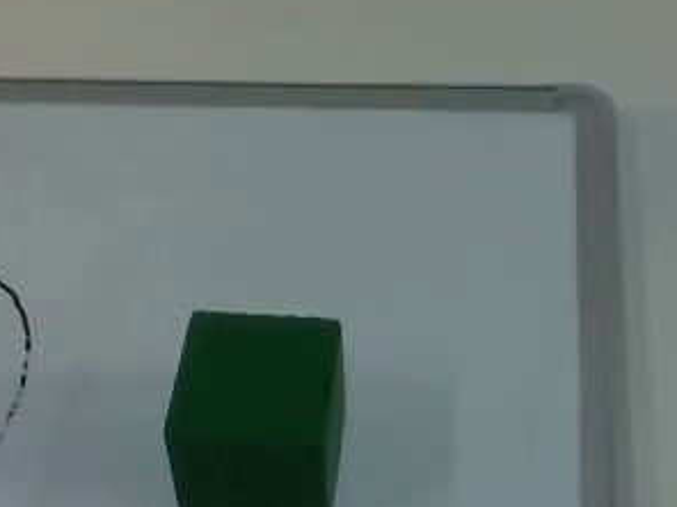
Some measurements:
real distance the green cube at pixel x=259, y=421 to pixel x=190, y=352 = 3.5 centimeters
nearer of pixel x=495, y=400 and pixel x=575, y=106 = Pixel x=495, y=400
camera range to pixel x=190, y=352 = 42.9 centimeters
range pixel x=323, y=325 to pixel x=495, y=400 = 7.6 centimeters
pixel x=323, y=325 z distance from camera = 43.5 centimeters
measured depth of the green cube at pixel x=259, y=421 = 40.9 centimeters
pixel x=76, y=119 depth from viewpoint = 59.5 centimeters
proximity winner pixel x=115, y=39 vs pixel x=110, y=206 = Pixel x=110, y=206
